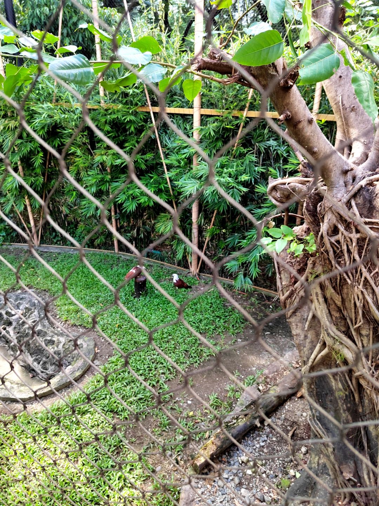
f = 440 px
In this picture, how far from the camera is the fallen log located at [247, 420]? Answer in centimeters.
334.2 cm
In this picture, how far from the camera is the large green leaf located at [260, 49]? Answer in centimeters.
156.5 cm
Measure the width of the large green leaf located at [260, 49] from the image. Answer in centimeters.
11.1 cm
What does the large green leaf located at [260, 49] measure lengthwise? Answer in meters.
0.184 m
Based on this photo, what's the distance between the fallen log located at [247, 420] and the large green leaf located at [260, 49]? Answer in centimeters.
267.9 cm
